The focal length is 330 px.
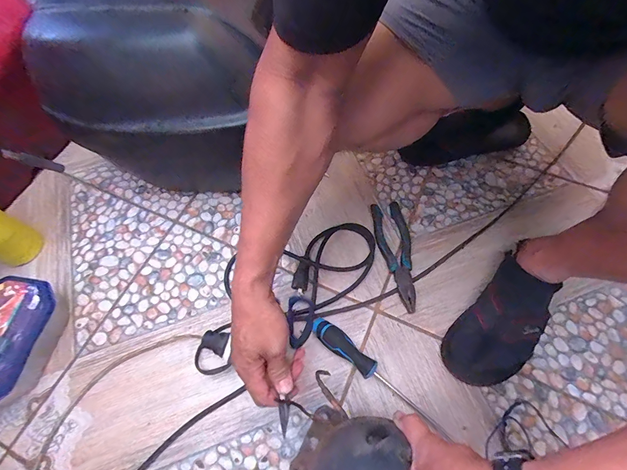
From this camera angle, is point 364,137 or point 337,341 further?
point 337,341

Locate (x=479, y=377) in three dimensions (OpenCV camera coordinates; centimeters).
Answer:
(24.0, 20.7, 47.6)

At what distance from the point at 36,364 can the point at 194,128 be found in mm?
443

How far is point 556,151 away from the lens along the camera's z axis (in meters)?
0.702

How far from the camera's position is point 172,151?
527 millimetres

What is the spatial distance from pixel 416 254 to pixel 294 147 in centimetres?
35.3

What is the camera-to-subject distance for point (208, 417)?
0.478 metres

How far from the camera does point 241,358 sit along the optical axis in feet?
1.180

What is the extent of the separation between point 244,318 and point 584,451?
29.4 cm

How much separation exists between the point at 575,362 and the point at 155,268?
0.699 m

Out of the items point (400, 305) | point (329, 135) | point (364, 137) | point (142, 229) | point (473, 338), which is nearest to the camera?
point (329, 135)

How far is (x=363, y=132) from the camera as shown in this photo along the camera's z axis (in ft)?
1.413

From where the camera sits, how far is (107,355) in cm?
52.0

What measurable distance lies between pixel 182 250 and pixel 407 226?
1.365 ft

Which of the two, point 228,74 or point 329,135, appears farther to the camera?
point 228,74

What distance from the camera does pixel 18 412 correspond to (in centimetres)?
48.9

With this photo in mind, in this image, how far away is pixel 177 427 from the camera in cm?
47.4

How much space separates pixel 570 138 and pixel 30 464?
1104 mm

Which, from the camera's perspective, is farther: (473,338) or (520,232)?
(520,232)

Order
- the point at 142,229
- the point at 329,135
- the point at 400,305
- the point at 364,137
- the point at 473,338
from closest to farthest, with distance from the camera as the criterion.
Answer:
the point at 329,135, the point at 364,137, the point at 473,338, the point at 400,305, the point at 142,229

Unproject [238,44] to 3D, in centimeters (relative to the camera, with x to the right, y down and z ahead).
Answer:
(-10.6, -27.0, 46.7)

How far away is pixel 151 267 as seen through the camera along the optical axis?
58.6cm

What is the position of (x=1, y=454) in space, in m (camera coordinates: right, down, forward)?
(-0.440, 0.310, 0.464)
